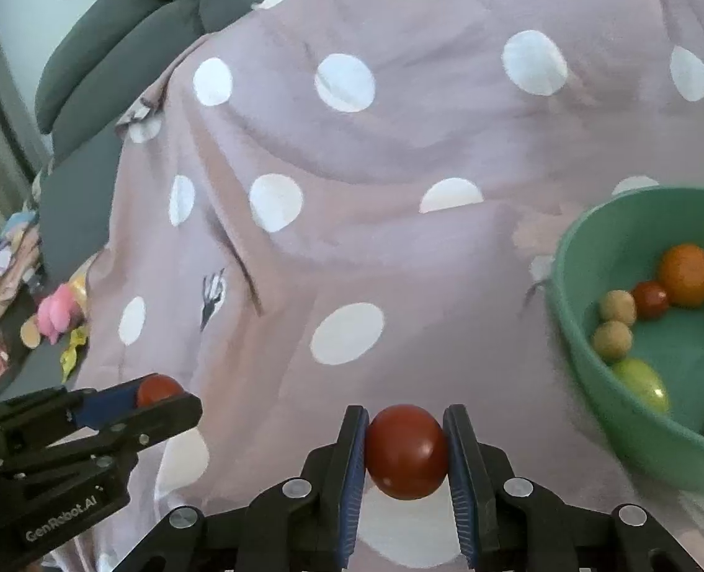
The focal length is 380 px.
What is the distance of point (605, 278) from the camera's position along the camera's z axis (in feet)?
0.720

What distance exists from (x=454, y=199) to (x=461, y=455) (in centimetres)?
34.1

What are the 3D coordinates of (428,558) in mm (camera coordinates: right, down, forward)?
(32, 127, 143)

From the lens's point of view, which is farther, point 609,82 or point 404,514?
point 609,82

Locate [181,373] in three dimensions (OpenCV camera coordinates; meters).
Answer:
(-0.188, 0.090, 0.379)

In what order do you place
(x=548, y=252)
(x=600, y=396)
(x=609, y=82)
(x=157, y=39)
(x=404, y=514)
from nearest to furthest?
(x=600, y=396), (x=404, y=514), (x=548, y=252), (x=609, y=82), (x=157, y=39)

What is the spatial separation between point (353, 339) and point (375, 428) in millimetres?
210

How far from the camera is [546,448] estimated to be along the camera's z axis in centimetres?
14.5

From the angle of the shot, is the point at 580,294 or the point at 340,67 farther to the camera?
the point at 340,67

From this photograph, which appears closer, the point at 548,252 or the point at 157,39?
the point at 548,252

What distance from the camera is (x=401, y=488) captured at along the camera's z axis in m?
0.099

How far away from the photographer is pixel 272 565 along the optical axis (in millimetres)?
52

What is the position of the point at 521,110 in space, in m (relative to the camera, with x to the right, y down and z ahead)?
(0.165, -0.185, 0.333)

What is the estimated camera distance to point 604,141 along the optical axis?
0.319 m

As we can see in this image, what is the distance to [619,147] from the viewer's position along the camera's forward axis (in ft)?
1.030

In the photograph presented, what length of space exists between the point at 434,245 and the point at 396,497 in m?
0.274

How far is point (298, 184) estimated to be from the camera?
1.401 ft

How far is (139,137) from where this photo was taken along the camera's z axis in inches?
20.52

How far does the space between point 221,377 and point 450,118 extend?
13.14 inches

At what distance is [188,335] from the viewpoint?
41.3 cm

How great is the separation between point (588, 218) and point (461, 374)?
0.128 m

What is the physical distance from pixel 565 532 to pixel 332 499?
49 millimetres

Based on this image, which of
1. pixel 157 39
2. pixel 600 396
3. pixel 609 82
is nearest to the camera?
pixel 600 396
